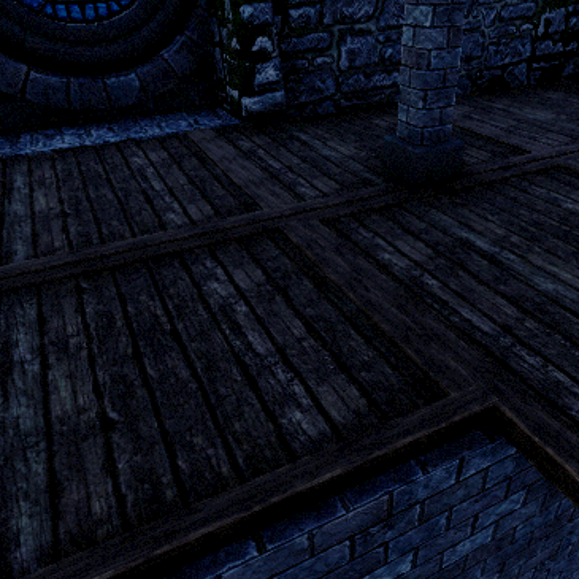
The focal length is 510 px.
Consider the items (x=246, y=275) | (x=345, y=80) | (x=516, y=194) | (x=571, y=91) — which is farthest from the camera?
(x=571, y=91)

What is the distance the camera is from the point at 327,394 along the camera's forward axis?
2.43 metres

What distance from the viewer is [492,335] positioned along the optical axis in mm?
2730

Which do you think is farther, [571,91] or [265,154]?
[571,91]

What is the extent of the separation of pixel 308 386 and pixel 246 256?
54.6 inches

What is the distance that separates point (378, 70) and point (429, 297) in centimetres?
487

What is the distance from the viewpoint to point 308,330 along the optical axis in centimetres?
286

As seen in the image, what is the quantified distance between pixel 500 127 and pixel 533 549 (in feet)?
15.5

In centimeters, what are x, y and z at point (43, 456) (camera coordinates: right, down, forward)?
(-103, 70, 223)

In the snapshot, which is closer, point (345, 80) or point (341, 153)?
point (341, 153)

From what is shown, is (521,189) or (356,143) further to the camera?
(356,143)

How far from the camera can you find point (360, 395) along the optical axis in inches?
94.8

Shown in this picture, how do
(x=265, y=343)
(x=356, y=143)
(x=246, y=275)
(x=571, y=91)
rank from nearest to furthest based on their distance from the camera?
(x=265, y=343) → (x=246, y=275) → (x=356, y=143) → (x=571, y=91)

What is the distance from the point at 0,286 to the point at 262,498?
2.38 metres

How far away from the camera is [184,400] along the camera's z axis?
2.45 m

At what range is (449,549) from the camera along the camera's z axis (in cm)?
265

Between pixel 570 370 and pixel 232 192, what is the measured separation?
3.14 meters

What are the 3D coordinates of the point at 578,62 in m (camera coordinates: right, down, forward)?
(4.88, -3.83, 8.21)

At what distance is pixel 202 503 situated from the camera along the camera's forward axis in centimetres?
194

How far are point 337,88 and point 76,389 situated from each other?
5.52m

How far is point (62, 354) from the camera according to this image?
2796mm

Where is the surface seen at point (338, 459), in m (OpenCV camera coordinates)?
(0.21, 0.69, 2.07)

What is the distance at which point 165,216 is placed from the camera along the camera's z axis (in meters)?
4.20
